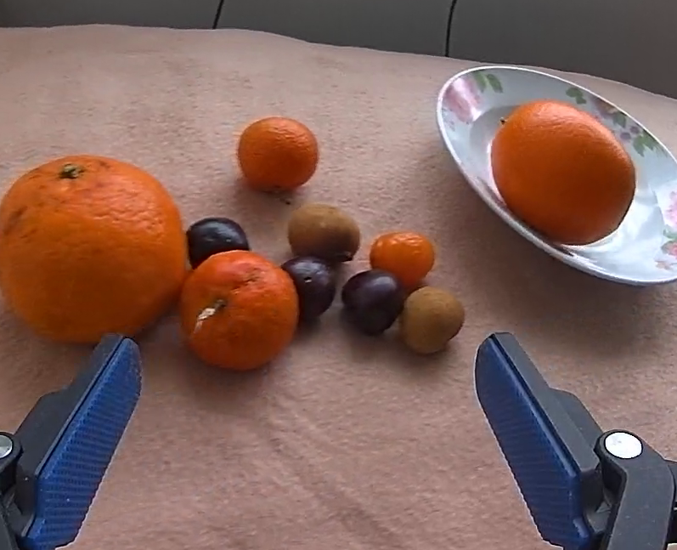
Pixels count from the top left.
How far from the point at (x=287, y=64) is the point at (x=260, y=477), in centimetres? I get 25.7 centimetres.
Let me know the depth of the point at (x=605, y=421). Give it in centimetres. It's about 19.6 centimetres away.
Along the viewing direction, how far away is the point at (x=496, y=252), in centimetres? About 24.9 centimetres.
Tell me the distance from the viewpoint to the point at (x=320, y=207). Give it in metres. Looks like 0.213 metres.
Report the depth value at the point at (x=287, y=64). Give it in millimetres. The depth is 317 millimetres.
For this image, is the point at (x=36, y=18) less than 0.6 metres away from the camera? Yes.
